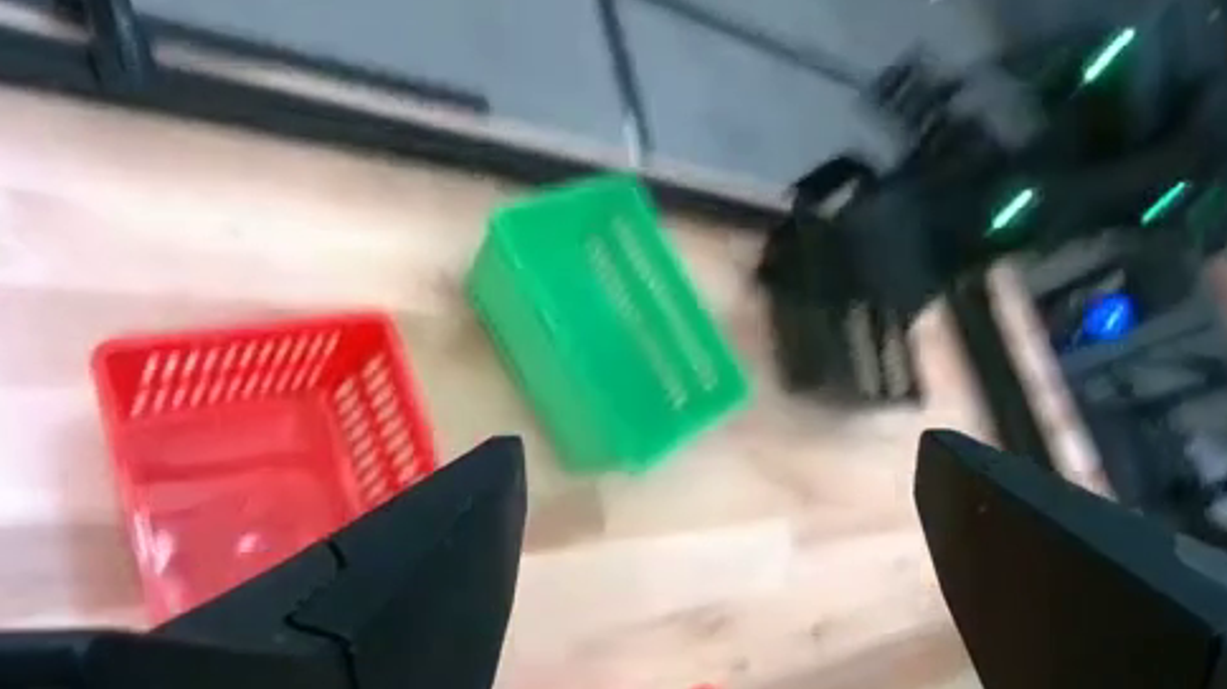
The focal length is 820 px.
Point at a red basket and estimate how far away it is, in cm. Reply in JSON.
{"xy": [262, 416], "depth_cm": 35.5}
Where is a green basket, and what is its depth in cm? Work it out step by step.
Location: (622, 360)
Edges: (513, 372), (686, 276)
Apparent size = √((686 − 513)² + (372 − 276)²) = 198 px
Actual size ≈ 11.8 cm
Distance = focal length × actual size ÷ apparent size = 820 × 11.8 ÷ 198 = 48.9 cm
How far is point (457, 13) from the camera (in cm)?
185.6
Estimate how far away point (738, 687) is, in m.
0.464
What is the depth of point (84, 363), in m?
0.328
